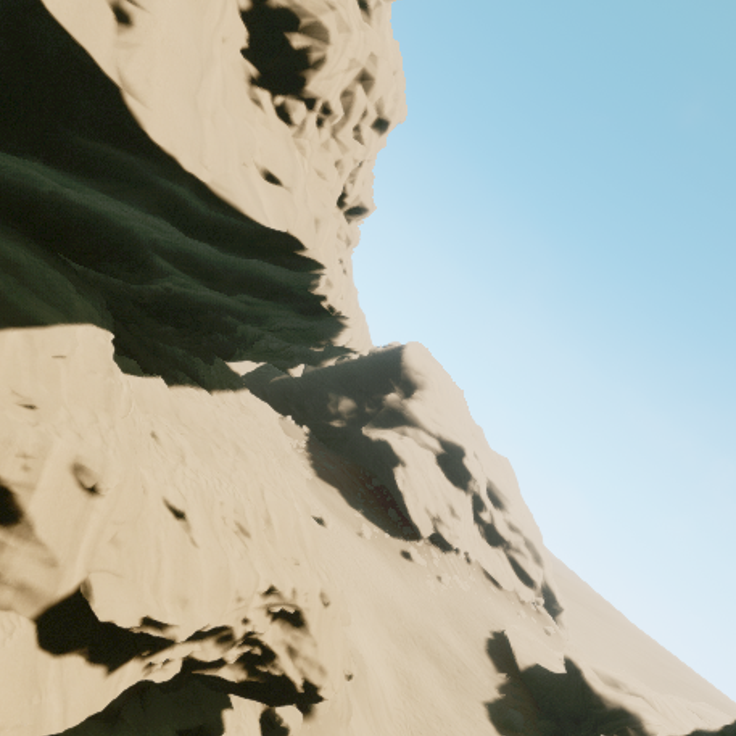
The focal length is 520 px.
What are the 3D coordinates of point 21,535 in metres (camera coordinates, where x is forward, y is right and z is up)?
(8.91, -6.36, -3.09)

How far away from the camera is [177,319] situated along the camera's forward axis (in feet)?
77.5

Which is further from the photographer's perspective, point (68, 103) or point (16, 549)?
point (16, 549)

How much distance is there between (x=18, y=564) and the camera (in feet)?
28.8

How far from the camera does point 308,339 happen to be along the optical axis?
80.5 ft

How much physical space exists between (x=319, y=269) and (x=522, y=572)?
6137cm

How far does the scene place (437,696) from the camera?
31.7 metres

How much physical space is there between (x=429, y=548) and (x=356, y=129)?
152 ft

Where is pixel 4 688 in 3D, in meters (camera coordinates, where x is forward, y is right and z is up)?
(7.71, -5.94, -5.23)

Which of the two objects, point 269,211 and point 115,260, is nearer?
point 269,211

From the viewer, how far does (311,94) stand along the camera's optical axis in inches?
548

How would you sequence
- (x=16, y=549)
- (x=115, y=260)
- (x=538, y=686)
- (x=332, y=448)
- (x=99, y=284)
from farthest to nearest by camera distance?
1. (x=332, y=448)
2. (x=538, y=686)
3. (x=99, y=284)
4. (x=115, y=260)
5. (x=16, y=549)

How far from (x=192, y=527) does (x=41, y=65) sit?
31.4 ft

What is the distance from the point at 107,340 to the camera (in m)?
13.7

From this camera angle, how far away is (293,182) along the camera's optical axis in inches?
478

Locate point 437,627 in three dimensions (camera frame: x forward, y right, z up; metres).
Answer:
(40.72, 5.53, -21.19)

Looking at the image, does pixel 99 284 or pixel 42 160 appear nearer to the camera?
pixel 42 160

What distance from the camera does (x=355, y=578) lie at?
37325 millimetres

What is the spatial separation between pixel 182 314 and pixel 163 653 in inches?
619

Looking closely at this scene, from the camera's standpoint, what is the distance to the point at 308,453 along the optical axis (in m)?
59.3

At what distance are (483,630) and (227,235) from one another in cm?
4625

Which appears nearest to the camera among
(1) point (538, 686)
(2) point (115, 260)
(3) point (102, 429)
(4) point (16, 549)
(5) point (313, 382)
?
(4) point (16, 549)

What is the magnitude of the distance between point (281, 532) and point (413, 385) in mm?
60329
